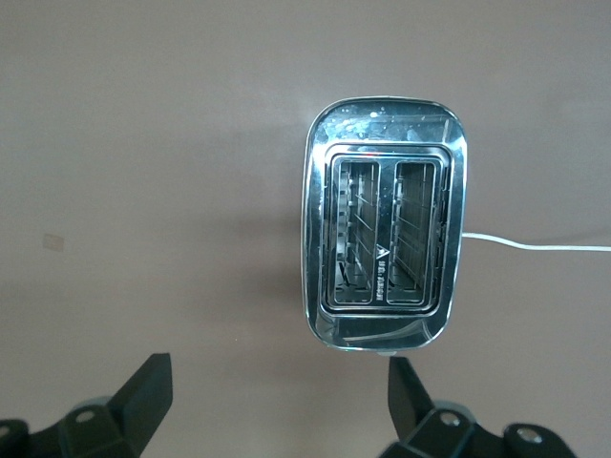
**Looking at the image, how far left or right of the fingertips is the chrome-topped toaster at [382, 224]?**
The lateral offset of the chrome-topped toaster at [382, 224] from the gripper fingertips is 8.3 cm to the right.

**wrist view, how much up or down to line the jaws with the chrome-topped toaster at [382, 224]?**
To bring the jaws onto the chrome-topped toaster at [382, 224] vertically in the wrist view, the gripper should travel 4.3 cm up.

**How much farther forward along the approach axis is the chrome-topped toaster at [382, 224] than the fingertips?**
Looking down the gripper's axis, the fingertips are behind the chrome-topped toaster at [382, 224] by 19.4 cm.

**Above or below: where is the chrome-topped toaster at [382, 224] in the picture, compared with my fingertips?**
The chrome-topped toaster at [382, 224] appears above the fingertips in the picture.

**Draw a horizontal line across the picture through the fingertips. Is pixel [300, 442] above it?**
No.

